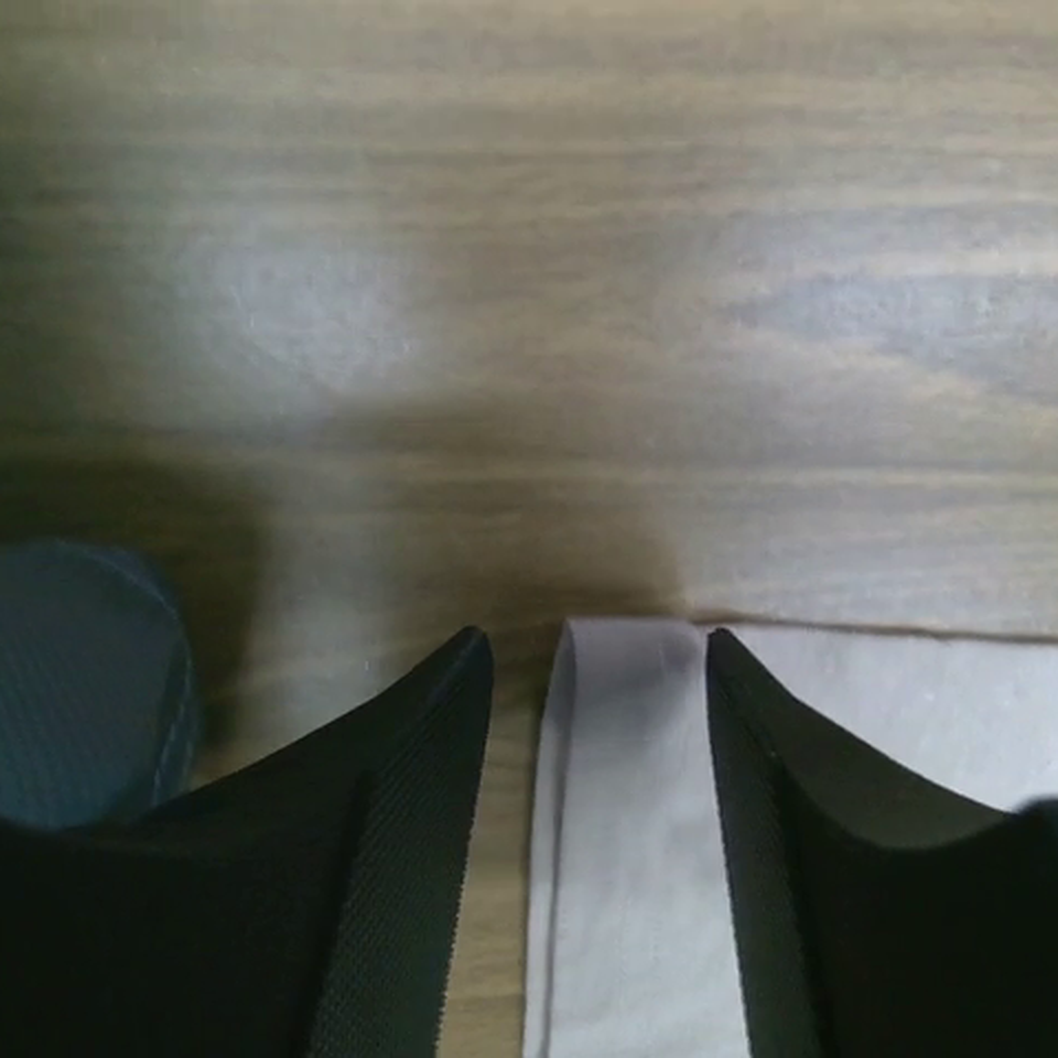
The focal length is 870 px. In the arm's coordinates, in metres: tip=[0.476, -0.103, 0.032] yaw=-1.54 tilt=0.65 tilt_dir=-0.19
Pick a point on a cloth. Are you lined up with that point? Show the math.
Cloth: at (1012, 726)
Where the gripper would land if it went straight down: (584, 625)
Error right in the picture ≈ 0.090 m
Error up in the picture ≈ -0.029 m
Picture right, in the arm's axes = (cos(yaw), sin(yaw)) = (cos(-1.54), sin(-1.54)) = (0.031, -1.000)
Picture up, in the arm's axes = (-sin(yaw), cos(yaw)) = (1.000, 0.031)
Move = error right × picture right + error up × picture up = 0.090 × (0.031, -1.000) + (-0.029) × (1.000, 0.031) = (-0.026, -0.091) m
Goal = tip + move = (0.476, -0.103) + (-0.026, -0.091) = (0.450, -0.194) m
Length of the move = √((-0.026)² + (-0.091)²) = 0.095 m
Lined up (within 0.02 m)? 0.095 ≥ 0.02, so no
